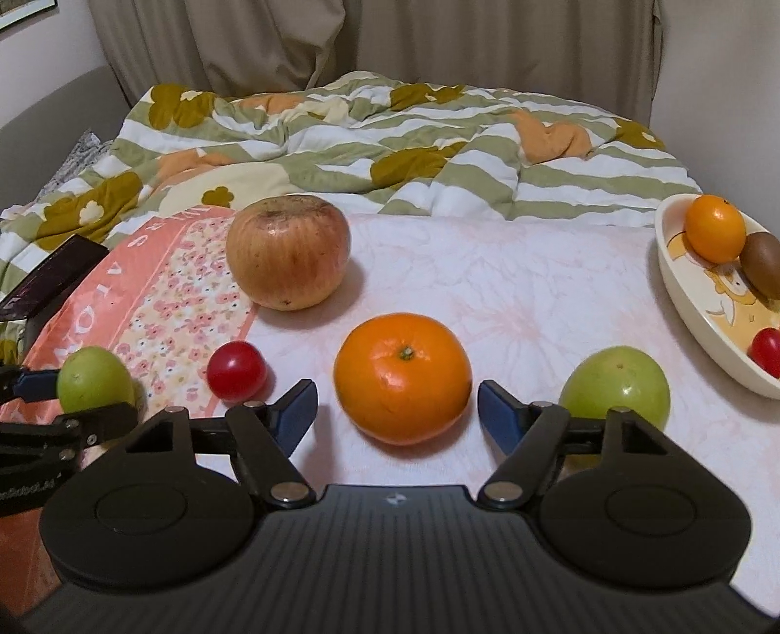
Camera distance of the orange at x=402, y=373 in centimetres?
13.5 centimeters

Tell me if the orange at x=402, y=373 is wider than 3 centimeters. Yes or no?
yes

Find the distance between the red fruit at x=237, y=370 and the camera. (in centimetres)
16.2 centimeters

